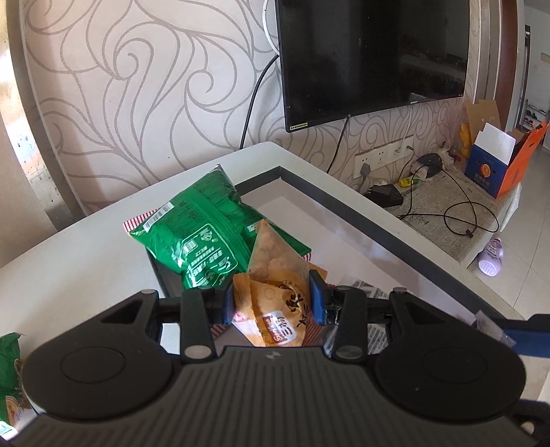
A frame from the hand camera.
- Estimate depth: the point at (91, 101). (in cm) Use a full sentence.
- In camera coordinates, the point at (91, 101) has a depth of 33.5 cm.
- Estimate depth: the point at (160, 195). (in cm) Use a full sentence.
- In camera coordinates, the point at (160, 195) has a depth of 34.8 cm.
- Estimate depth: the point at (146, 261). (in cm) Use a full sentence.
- In camera coordinates, the point at (146, 261) has a depth of 25.1 cm.
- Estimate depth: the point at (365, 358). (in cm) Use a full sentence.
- In camera coordinates, the point at (365, 358) has a depth of 5.4 cm.
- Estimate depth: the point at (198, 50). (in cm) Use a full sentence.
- In camera coordinates, the point at (198, 50) has a depth of 39.0 cm.
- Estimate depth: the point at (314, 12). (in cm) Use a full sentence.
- In camera coordinates, the point at (314, 12) has a depth of 36.4 cm.
